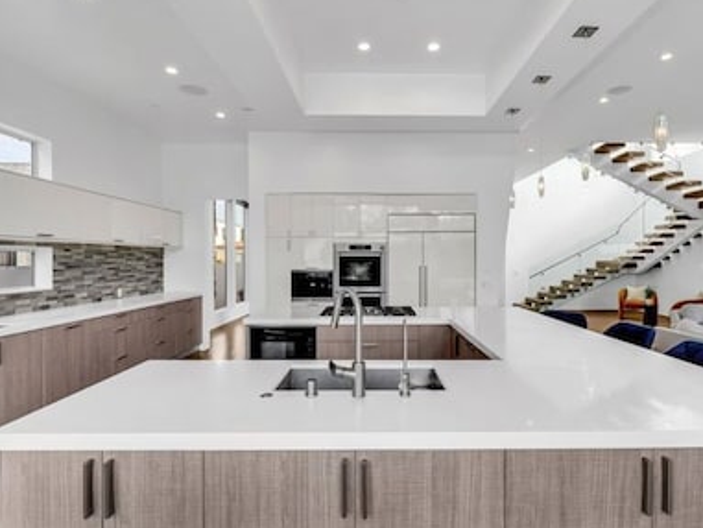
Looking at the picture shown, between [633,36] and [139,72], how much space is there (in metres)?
4.08

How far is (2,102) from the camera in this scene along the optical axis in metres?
4.02

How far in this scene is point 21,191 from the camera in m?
3.81

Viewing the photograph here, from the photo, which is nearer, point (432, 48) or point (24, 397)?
point (24, 397)

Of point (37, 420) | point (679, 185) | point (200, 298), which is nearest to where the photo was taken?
point (37, 420)

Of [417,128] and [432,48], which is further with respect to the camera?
[417,128]

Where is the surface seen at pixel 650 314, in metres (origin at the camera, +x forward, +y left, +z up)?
(8.01, -5.14, -0.87)

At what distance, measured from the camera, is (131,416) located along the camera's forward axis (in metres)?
1.45

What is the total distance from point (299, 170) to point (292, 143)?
1.06 ft

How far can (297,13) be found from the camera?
362 centimetres

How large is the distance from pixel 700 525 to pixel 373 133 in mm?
4821

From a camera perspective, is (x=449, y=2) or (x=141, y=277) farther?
(x=141, y=277)

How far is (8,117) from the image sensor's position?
13.3ft

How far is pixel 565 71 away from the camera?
11.8 feet

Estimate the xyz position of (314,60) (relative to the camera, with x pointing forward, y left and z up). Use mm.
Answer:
(4469, 322, 1864)

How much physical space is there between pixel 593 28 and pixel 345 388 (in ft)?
8.69

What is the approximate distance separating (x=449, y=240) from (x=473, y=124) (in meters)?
1.30

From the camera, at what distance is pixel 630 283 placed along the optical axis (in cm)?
1059

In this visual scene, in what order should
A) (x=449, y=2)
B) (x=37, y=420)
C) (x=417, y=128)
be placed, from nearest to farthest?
(x=37, y=420)
(x=449, y=2)
(x=417, y=128)

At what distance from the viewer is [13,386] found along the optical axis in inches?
132

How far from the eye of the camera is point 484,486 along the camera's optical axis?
1318 millimetres

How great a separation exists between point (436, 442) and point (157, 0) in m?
3.23

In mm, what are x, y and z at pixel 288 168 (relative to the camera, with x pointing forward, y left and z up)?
(5624, 698, 1089)
